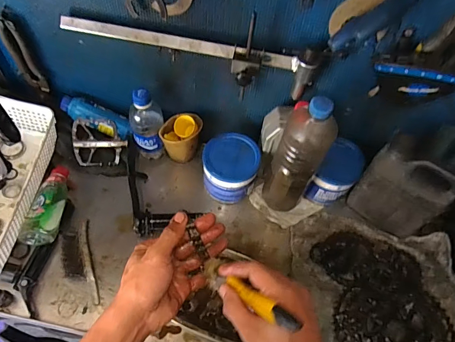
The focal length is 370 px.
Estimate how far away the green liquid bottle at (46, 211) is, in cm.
68.3
